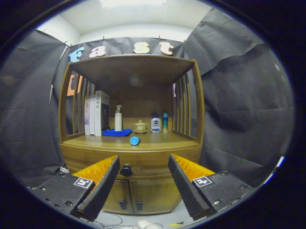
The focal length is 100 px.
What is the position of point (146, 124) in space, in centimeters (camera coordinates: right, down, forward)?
(-3.7, 7.5, 64.8)

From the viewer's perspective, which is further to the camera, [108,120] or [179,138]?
[108,120]

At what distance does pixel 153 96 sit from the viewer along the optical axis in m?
0.663

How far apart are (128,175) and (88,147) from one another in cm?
16.7

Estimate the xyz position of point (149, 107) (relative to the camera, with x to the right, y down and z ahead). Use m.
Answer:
(-0.021, -0.050, 0.657)

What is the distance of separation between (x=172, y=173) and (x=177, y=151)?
215 millimetres

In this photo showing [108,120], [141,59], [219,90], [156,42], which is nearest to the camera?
[141,59]

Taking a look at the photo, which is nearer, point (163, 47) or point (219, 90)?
point (219, 90)

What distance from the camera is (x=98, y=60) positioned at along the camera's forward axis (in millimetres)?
305

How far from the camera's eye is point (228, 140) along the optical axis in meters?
0.617

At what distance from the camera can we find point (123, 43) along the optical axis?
3.225 feet

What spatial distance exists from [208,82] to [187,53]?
25.98 inches

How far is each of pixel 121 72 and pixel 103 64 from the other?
0.403ft

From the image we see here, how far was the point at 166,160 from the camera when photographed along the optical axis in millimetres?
307

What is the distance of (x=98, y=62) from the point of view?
0.321 metres

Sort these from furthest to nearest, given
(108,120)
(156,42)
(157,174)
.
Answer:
1. (156,42)
2. (108,120)
3. (157,174)

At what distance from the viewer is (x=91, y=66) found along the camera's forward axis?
346mm

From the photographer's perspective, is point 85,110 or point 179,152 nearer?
point 179,152

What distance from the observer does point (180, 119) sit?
20.56 inches

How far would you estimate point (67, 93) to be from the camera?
28.7 cm

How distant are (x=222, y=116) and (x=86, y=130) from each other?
96.2 cm

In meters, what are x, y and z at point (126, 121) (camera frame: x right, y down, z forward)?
(-0.168, 0.047, 0.634)

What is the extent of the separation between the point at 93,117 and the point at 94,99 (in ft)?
0.336
